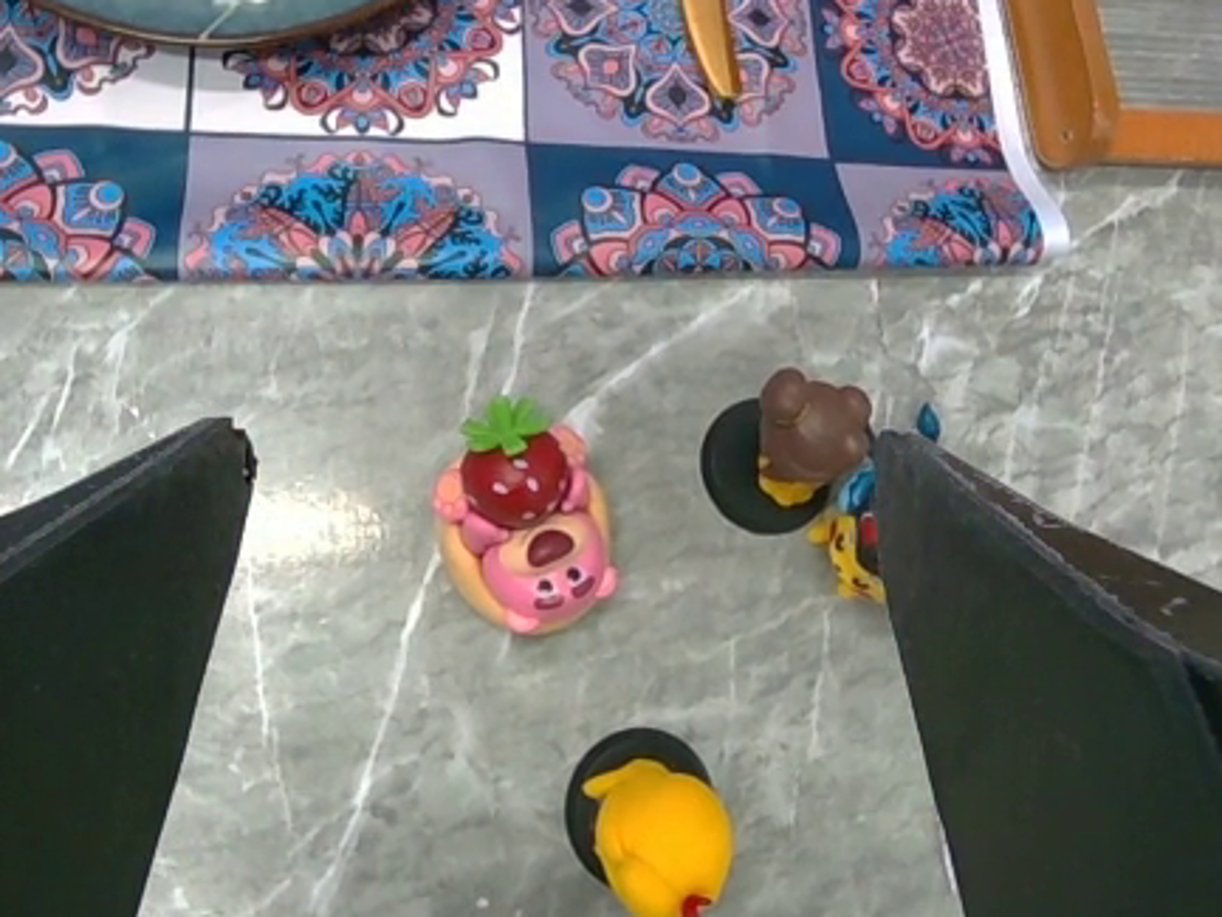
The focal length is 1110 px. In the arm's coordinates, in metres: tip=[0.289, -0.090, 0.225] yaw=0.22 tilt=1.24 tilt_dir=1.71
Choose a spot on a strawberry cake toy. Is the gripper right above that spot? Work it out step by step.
Strawberry cake toy: pixel (523, 509)
Where the gripper would land: (441, 603)
Error right in the picture: about 0.018 m
Error up in the picture: about 0.023 m
Picture right, in the arm's axes = (cos(yaw), sin(yaw)) = (cos(0.22), sin(0.22)) = (0.976, 0.218)
Picture up, in the arm's axes = (-sin(yaw), cos(yaw)) = (-0.218, 0.976)
Move = error right * picture right + error up * picture up = 0.018 * (0.976, 0.218) + 0.023 * (-0.218, 0.976) = (0.013, 0.026) m
Goal = tip + move = (0.289, -0.090) + (0.013, 0.026) = (0.302, -0.064) m
Length of the move = sqrt(0.013^2 + 0.026^2) = 0.029 m
Lined up (within 0.02 m)? 0.029 >= 0.02, so no
